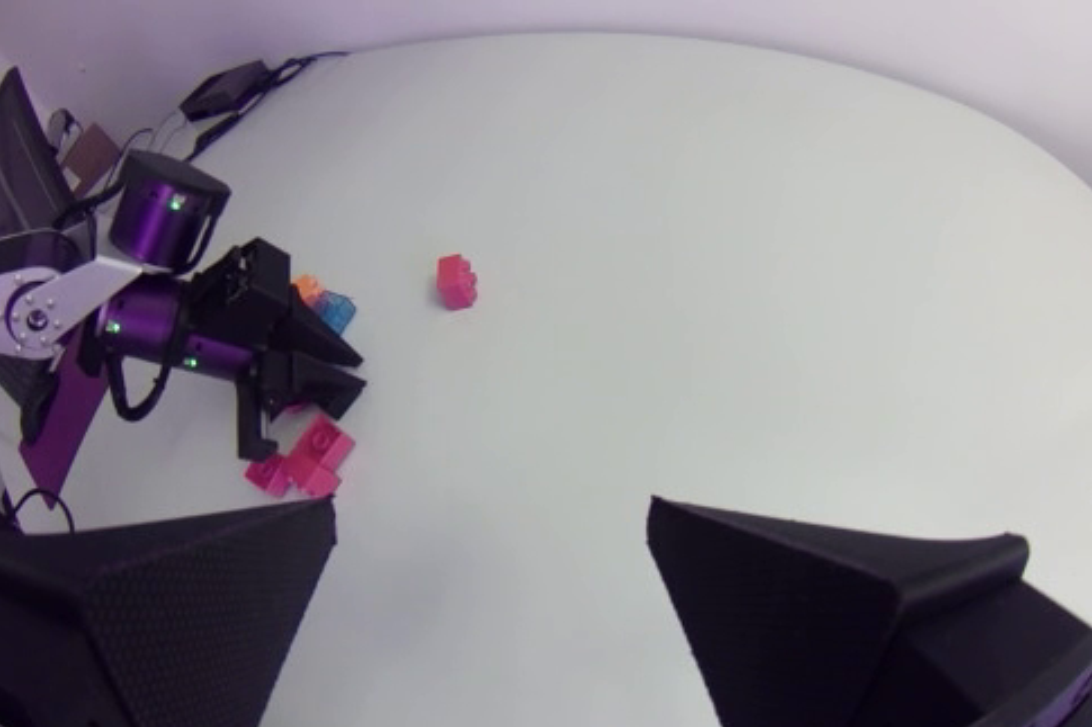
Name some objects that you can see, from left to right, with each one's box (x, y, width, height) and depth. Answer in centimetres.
- brown cardboard box: [61, 124, 61, 74], 145.3 cm
- black power adapter: [180, 61, 90, 61], 80.6 cm
- pink toy block: [279, 414, 77, 83], 35.1 cm
- blue toy block: [315, 290, 41, 45], 42.1 cm
- pink toy block: [437, 254, 40, 57], 38.2 cm

